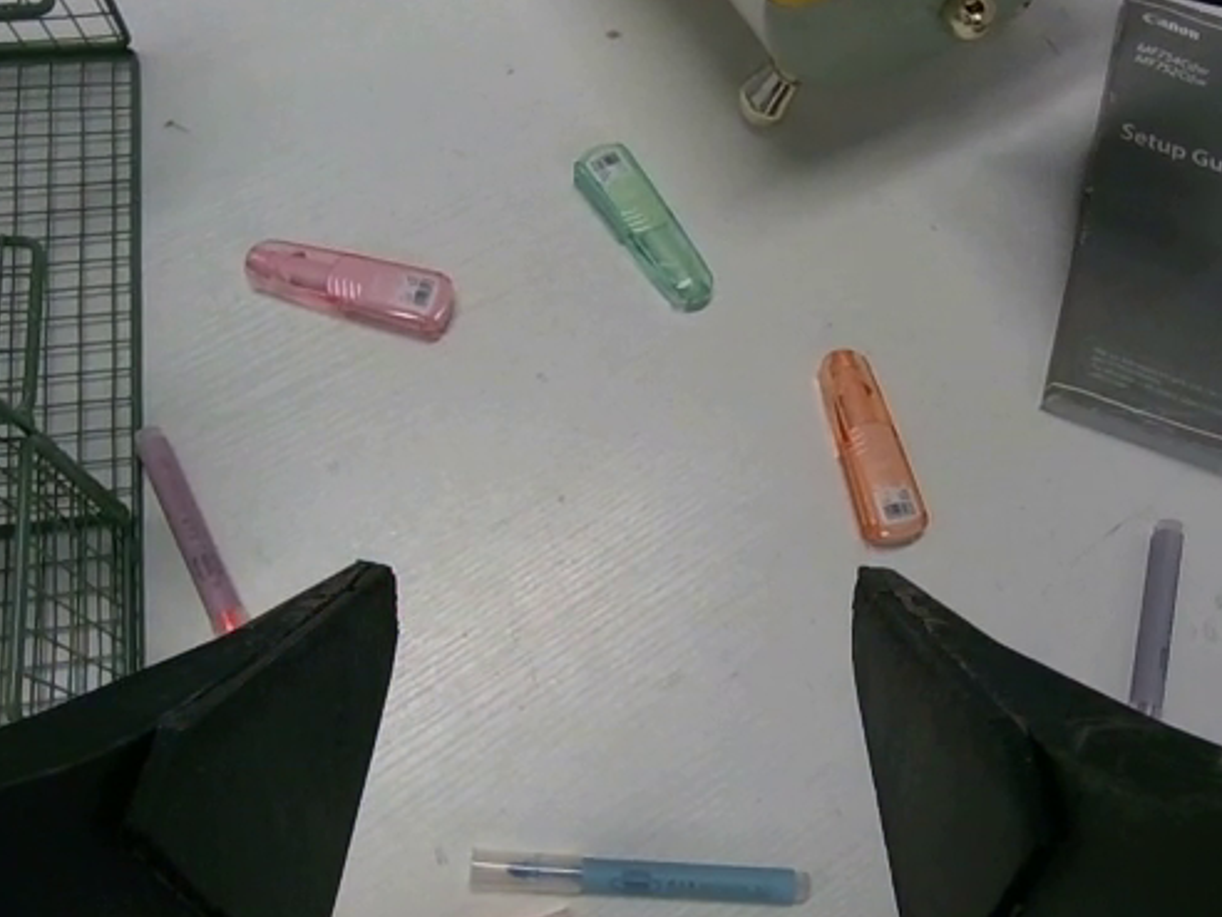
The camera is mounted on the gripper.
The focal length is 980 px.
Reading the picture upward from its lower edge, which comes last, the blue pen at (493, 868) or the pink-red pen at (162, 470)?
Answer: The pink-red pen
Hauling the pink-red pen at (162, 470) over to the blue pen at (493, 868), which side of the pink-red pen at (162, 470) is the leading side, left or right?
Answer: Right
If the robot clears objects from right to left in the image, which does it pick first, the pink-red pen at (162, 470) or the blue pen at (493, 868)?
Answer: The blue pen
